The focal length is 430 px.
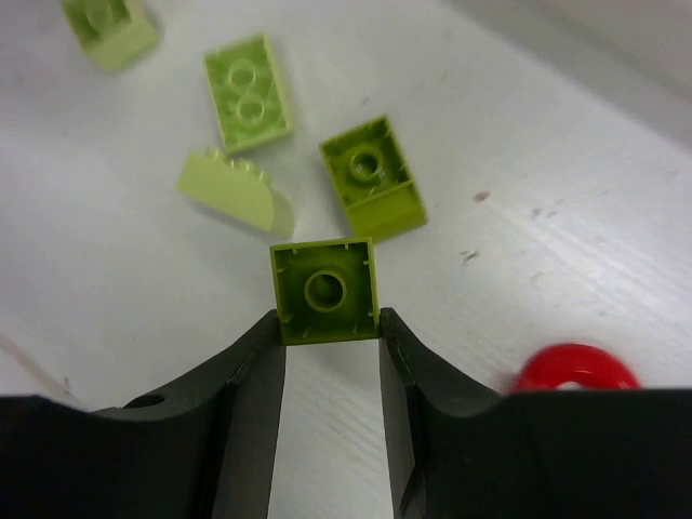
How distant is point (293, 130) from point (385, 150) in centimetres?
5.2

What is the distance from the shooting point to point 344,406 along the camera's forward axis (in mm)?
198

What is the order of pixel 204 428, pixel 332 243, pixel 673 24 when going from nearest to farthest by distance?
pixel 204 428 < pixel 332 243 < pixel 673 24

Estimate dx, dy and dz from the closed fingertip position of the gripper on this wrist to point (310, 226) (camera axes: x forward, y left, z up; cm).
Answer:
(5.5, 1.3, 3.6)

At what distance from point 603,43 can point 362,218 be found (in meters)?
0.129

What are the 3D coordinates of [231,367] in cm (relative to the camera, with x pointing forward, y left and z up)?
(9.3, 2.5, -2.3)

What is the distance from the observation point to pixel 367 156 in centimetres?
18.2

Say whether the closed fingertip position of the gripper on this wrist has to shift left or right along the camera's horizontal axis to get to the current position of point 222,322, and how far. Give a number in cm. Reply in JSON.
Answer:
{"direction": "left", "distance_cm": 5.7}

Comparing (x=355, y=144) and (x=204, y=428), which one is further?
(x=355, y=144)

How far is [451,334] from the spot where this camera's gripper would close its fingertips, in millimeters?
68

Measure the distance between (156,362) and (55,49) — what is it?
179mm

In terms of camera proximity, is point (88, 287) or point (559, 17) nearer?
point (559, 17)

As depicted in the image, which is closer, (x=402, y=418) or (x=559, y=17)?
(x=402, y=418)

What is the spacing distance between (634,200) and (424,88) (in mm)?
104

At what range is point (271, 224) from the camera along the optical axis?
175mm

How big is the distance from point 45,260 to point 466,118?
22.8 cm

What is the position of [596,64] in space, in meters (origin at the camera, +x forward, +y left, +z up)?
(0.186, -0.109, 0.087)

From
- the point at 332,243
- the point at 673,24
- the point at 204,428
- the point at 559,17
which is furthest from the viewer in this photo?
the point at 559,17

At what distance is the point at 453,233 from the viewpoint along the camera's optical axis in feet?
0.635

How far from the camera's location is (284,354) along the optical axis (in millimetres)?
139

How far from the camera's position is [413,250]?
0.196m

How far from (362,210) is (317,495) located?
0.134m

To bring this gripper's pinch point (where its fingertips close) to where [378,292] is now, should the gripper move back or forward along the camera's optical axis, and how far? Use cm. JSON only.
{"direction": "forward", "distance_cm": 4.9}

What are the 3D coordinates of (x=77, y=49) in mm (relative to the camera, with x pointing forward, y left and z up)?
(229, 147, 116)

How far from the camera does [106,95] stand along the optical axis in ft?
0.737

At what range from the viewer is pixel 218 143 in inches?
8.40

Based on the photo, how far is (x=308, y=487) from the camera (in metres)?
0.199
